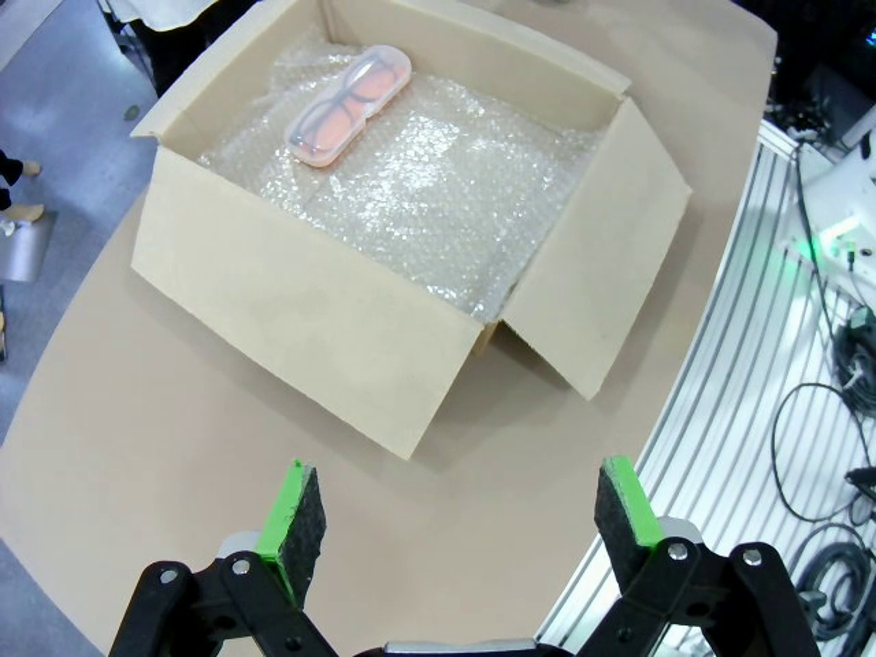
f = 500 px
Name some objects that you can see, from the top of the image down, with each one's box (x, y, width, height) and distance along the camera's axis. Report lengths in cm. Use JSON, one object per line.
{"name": "cardboard box", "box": [133, 0, 557, 459], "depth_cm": 36.8}
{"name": "bubble wrap", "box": [200, 31, 402, 292], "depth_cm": 46.6}

